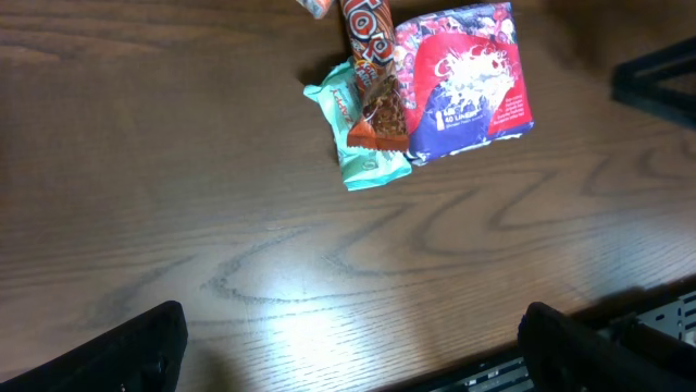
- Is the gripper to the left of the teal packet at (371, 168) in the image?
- Yes
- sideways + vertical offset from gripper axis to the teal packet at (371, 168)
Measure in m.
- Right 0.019 m, down 0.045 m
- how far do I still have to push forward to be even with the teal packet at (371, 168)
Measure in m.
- 0.225 m
